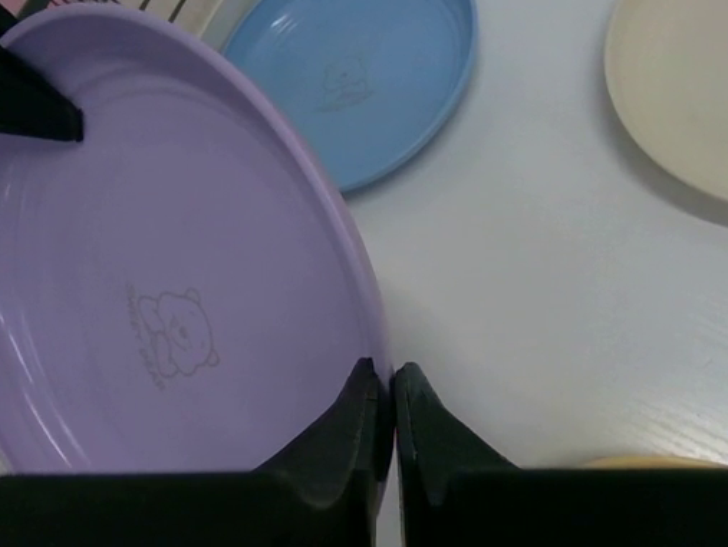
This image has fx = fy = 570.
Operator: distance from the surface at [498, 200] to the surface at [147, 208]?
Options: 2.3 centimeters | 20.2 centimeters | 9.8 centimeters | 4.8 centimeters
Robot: 20.2 centimeters
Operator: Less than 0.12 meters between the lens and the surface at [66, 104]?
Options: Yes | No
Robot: No
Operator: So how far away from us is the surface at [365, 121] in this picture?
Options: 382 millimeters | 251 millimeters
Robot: 382 millimeters
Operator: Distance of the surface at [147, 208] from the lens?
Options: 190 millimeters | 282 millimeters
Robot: 190 millimeters
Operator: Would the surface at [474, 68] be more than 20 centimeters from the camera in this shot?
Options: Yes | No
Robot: Yes
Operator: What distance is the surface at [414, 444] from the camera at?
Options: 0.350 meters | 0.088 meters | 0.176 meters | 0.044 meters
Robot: 0.088 meters
